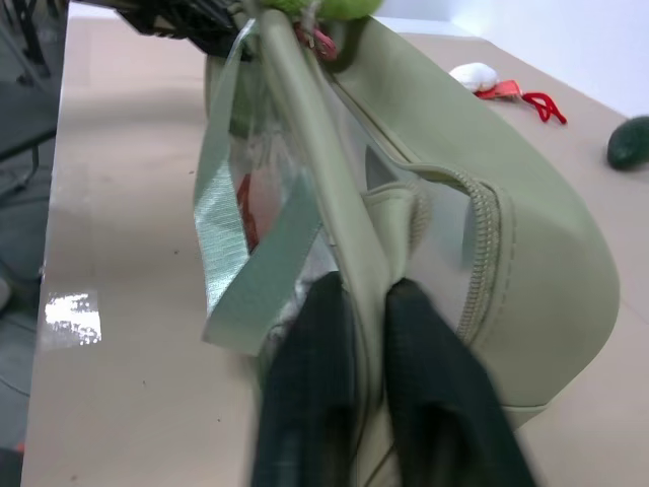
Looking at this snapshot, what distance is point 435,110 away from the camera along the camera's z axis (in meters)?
0.14

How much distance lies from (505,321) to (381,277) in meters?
0.03

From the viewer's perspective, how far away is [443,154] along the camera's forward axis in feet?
0.40

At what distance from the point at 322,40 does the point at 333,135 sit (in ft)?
0.22

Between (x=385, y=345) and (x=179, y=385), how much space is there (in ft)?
0.54

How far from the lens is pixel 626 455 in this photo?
212mm

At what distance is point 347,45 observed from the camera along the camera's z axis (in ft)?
0.52

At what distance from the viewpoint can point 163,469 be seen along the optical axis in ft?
0.58

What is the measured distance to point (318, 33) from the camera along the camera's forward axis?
14.9cm

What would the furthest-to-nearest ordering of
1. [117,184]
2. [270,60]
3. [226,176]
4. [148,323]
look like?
[117,184]
[148,323]
[226,176]
[270,60]

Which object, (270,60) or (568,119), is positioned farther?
(568,119)

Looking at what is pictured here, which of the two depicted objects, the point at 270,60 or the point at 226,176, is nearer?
the point at 270,60

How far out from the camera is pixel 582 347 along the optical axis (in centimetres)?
10.2

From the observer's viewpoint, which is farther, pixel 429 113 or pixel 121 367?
pixel 121 367

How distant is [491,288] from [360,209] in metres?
0.04

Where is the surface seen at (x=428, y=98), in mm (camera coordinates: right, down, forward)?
(38, -52, 142)

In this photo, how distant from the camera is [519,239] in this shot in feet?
0.30

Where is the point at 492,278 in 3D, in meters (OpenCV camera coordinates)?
(0.039, 0.008, 0.091)

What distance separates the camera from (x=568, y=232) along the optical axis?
3.80 inches

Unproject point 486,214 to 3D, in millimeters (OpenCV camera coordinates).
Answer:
(37, -7, 90)

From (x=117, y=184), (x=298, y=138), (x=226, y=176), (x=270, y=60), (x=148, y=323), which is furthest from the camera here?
(x=117, y=184)

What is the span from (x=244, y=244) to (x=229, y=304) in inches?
1.38

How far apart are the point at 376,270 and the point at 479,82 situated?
22.69 inches
